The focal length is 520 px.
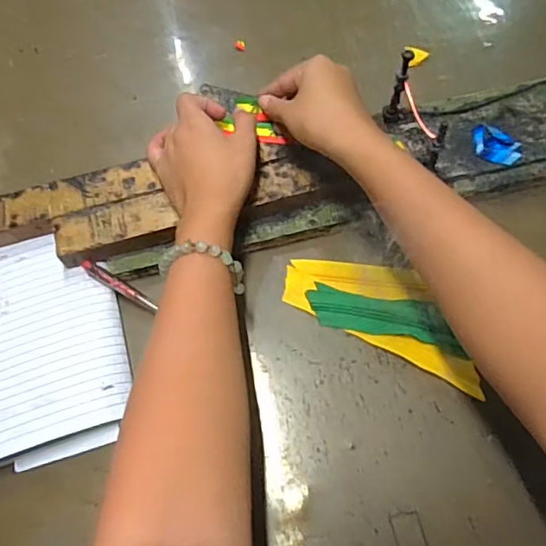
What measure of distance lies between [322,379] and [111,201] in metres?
0.23

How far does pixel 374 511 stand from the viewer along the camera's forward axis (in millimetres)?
371

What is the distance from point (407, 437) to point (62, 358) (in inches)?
10.43

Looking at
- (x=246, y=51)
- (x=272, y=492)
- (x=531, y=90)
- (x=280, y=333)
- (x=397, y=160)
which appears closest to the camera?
(x=397, y=160)

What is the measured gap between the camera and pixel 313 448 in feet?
1.27

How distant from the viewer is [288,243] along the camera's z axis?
44.9cm

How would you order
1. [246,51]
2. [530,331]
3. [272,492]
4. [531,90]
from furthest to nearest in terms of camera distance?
1. [246,51]
2. [531,90]
3. [272,492]
4. [530,331]

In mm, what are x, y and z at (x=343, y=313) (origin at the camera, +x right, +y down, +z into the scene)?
(57, 31, 425)

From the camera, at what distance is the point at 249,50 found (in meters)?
0.57

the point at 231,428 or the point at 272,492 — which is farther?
the point at 272,492

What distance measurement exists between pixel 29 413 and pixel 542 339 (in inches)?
13.36

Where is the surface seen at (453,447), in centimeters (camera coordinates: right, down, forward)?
(13.1, 12.5, 38.6)

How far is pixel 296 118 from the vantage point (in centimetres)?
38.2

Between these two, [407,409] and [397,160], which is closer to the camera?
[397,160]

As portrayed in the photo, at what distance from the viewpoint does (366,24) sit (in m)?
0.57

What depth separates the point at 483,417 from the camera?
0.39m

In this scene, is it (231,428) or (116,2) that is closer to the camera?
(231,428)

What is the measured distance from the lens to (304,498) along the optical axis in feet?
1.23

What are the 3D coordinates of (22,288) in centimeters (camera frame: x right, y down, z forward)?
(-20.6, 1.1, 42.9)

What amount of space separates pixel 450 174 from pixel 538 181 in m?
0.08

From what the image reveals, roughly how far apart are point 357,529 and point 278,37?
493 mm

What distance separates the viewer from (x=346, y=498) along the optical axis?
0.38 metres

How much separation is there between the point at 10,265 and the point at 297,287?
24.3 cm
